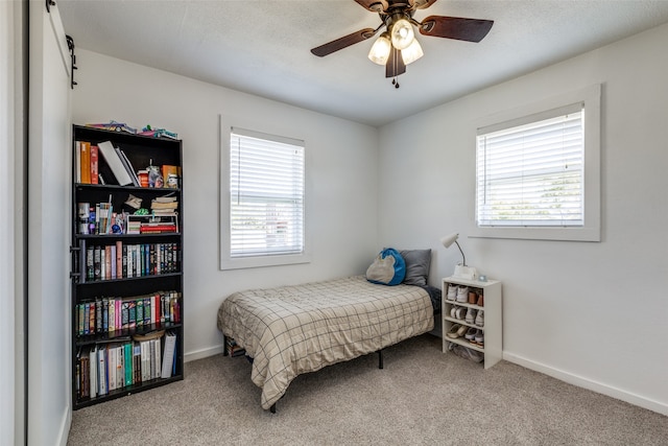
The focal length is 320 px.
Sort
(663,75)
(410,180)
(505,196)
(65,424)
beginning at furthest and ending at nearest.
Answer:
(410,180) > (505,196) > (663,75) > (65,424)

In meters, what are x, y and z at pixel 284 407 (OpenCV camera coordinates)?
(-0.33, 1.22, 2.09)

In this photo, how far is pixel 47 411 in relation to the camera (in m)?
1.34

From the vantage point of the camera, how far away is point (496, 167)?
9.61ft

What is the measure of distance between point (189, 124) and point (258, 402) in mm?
2331

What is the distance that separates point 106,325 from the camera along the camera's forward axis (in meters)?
2.24

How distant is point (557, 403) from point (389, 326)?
4.02ft

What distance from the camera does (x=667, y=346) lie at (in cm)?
203

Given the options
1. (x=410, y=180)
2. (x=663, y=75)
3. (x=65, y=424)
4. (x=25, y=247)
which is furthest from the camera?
(x=410, y=180)

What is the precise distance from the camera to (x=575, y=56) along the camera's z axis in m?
2.41

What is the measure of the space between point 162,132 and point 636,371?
379 cm

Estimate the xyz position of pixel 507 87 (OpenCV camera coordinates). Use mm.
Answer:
(1557, -1216, 2832)

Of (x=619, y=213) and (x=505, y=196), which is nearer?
(x=619, y=213)

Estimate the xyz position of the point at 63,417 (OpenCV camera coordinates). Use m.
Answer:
(-1.45, 1.04, 1.70)

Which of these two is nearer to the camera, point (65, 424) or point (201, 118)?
point (65, 424)

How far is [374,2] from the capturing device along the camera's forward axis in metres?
1.51

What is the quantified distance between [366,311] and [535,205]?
5.51 feet

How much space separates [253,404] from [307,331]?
0.59 meters

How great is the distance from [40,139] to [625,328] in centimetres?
348

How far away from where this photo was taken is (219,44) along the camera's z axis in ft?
7.39

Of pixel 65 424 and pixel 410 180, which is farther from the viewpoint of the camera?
pixel 410 180

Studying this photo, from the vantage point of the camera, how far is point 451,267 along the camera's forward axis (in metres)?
3.27

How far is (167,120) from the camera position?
8.91 feet
